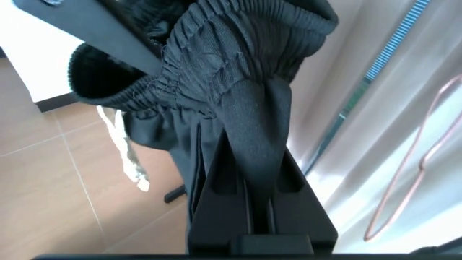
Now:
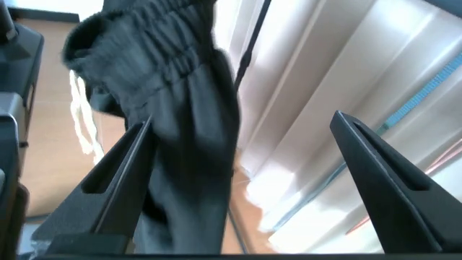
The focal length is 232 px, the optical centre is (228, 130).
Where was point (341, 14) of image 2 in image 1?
out of view
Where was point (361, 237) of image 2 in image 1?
[362, 198]
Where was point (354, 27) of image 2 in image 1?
out of view
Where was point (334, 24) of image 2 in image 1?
out of view
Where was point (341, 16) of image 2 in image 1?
out of view
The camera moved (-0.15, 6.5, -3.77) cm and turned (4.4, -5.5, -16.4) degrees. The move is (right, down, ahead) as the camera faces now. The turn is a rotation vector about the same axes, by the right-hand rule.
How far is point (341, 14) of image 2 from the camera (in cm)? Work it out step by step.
Same point in image 1: out of view, so can't triangulate
Depth ≈ 71.6 cm
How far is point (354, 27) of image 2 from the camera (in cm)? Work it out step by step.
Same point in image 1: out of view, so can't triangulate
Depth ≈ 69.0 cm
